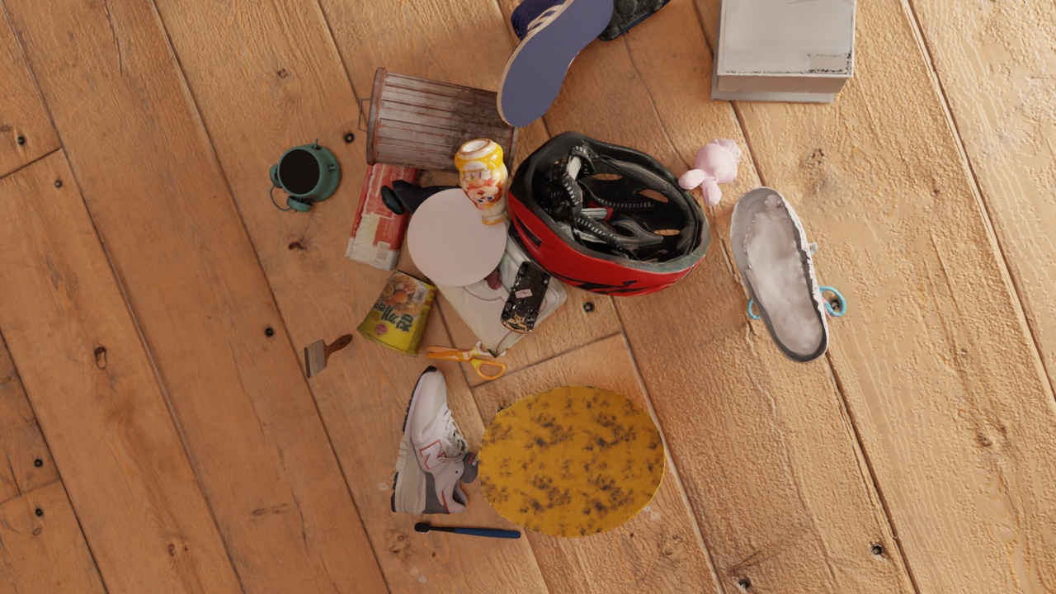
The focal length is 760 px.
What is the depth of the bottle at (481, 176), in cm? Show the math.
Edges: (474, 139), (494, 225)
Physical size across the view: about 11.4 cm
Size in pixels = sqrt((494 - 474)^2 + (225 - 139)^2) = 88 px
Distance = focal length * physical size / size in pixels = 760 * 11.4 / 88 = 98.5 cm
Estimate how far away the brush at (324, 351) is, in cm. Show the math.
Edges: (305, 367), (352, 335)
Physical size across the view: about 8.5 cm
Size in pixels = sqrt((352 - 305)^2 + (367 - 335)^2) = 57 px
Distance = focal length * physical size / size in pixels = 760 * 8.5 / 57 = 113.3 cm
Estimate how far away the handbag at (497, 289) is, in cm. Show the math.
Edges: (478, 342), (558, 279)
Physical size across the view: about 14.5 cm
Size in pixels = sqrt((558 - 478)^2 + (342 - 279)^2) = 102 px
Distance = focal length * physical size / size in pixels = 760 * 14.5 / 102 = 108.0 cm
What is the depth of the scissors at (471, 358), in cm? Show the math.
Edges: (429, 346), (502, 375)
Physical size across the view: about 11.9 cm
Size in pixels = sqrt((502 - 429)^2 + (375 - 346)^2) = 79 px
Distance = focal length * physical size / size in pixels = 760 * 11.9 / 79 = 114.5 cm
